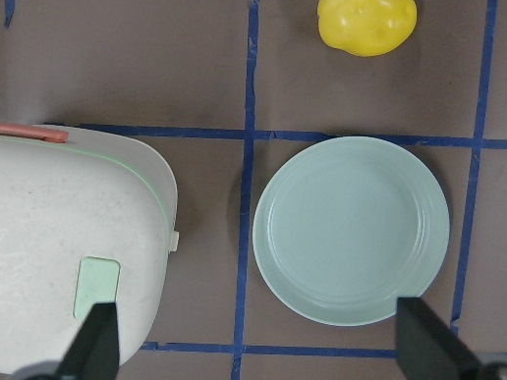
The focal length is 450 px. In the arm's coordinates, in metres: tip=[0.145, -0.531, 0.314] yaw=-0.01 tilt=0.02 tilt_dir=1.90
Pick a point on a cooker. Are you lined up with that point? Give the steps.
Cooker: at (31, 253)
Going straight down, the gripper lands at: (234, 175)
Error right in the image ≈ -0.136 m
Error up in the image ≈ -0.020 m
Image right, in the arm's axes = (cos(yaw), sin(yaw)) = (cos(-0.01), sin(-0.01)) = (1.000, -0.010)
Image up, in the arm's axes = (-sin(yaw), cos(yaw)) = (0.010, 1.000)
Move = error right × image right + error up × image up = -0.136 × (1.000, -0.010) + (-0.020) × (0.010, 1.000) = (-0.136, -0.019) m
Target = tip + move = (0.145, -0.531) + (-0.136, -0.019) = (0.009, -0.550) m
Distance to move = √((-0.136)² + (-0.019)²) = 0.137 m
Lined up (within 0.02 m)? 0.137 ≥ 0.02, so no
